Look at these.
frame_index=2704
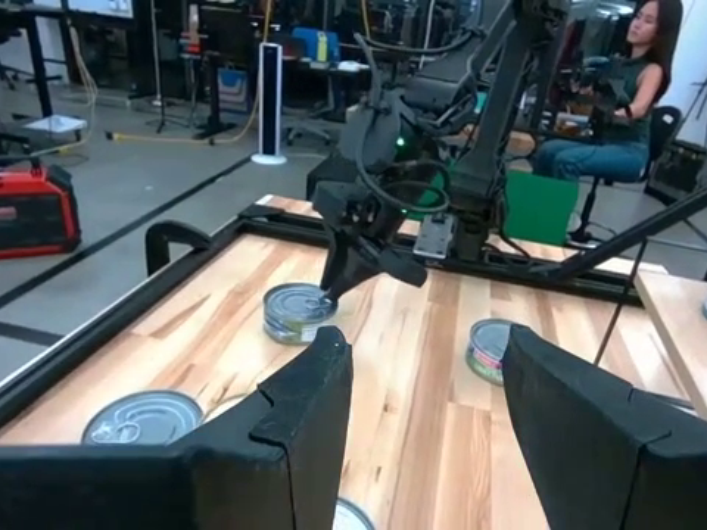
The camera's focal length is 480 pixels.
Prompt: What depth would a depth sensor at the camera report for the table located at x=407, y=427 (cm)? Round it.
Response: ~44cm

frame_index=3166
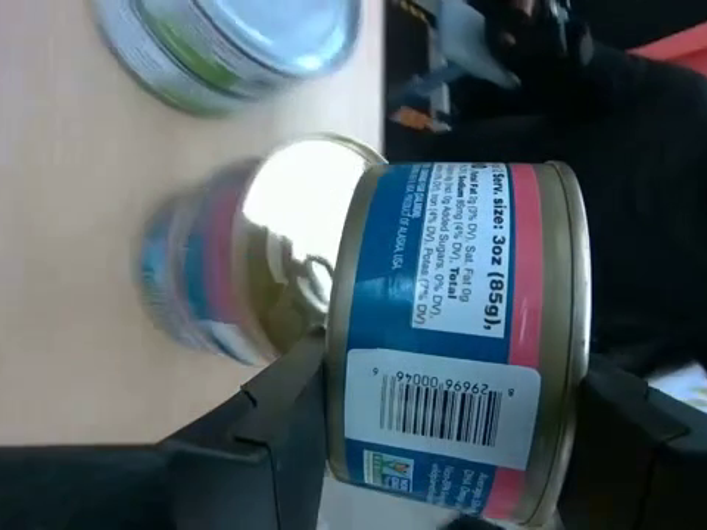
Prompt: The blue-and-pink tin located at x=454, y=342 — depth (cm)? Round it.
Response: ~8cm

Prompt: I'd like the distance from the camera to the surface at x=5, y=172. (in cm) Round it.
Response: ~17cm

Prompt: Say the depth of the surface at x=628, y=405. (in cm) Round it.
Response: ~6cm

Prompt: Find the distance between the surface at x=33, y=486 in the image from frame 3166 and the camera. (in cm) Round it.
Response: ~4cm

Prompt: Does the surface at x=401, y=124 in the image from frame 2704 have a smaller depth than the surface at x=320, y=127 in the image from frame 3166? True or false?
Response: false

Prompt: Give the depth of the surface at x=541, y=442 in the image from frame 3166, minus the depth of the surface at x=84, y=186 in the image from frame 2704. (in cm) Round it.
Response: -313cm

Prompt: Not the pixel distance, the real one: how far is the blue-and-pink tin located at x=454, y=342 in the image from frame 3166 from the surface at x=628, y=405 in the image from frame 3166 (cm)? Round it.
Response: ~3cm

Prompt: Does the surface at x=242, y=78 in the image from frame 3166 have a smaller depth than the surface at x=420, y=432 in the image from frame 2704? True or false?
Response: true

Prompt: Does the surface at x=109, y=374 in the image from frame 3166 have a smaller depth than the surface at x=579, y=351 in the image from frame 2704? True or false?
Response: true

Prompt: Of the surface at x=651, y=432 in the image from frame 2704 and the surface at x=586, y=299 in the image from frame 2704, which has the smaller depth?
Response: the surface at x=651, y=432 in the image from frame 2704

